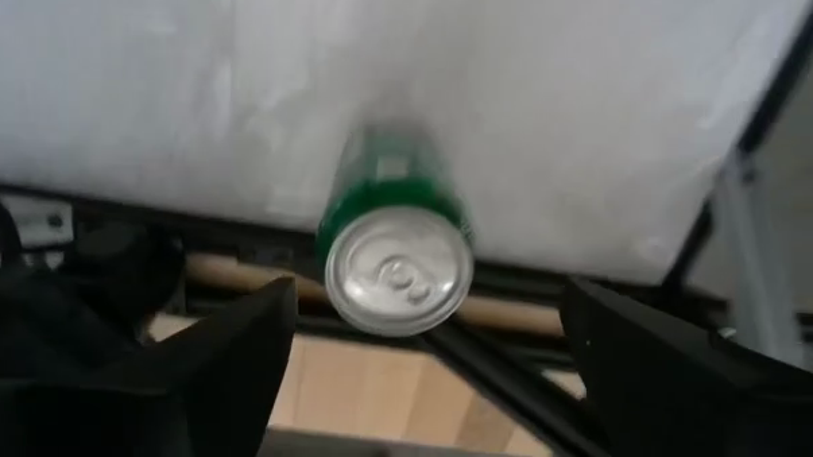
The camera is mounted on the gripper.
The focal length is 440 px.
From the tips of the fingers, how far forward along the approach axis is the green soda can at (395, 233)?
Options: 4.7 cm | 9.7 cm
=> 4.7 cm
